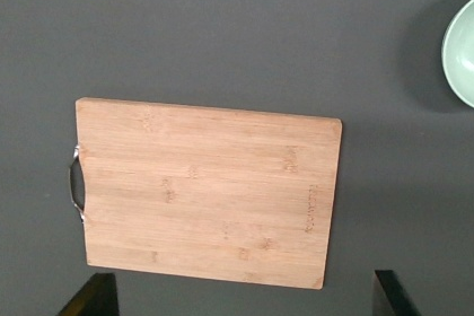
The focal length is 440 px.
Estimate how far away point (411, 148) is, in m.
0.542
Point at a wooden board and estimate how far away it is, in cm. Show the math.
Position in the image: (204, 192)
Opposite edges: (85, 182), (332, 204)
Span in the image = √((332 − 85)² + (204 − 182)²) = 248 px
Real span ≈ 32.4 cm
Depth = focal length × real span ÷ span in the image = 440 × 32.4 ÷ 248 = 57.5 cm
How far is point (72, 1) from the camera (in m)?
0.516
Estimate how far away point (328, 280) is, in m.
0.602
